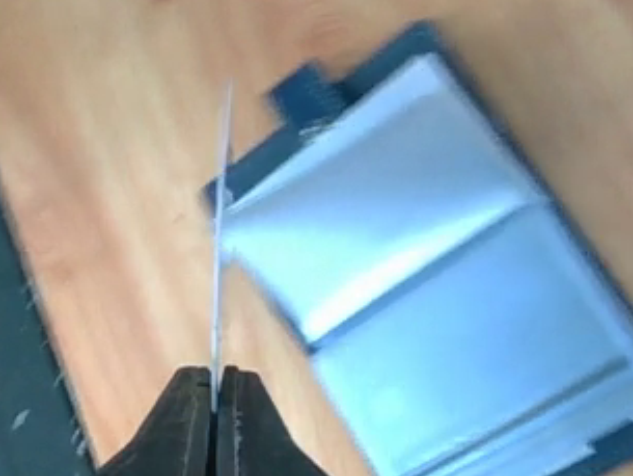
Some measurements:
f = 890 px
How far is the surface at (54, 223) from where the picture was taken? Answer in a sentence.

The distance between the lens and the surface at (54, 223) is 39 cm.

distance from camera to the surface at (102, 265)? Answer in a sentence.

Seen from the camera, the surface at (102, 265) lies at a depth of 38 cm.

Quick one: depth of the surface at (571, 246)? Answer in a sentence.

The distance from the camera to the surface at (571, 246) is 30 cm.

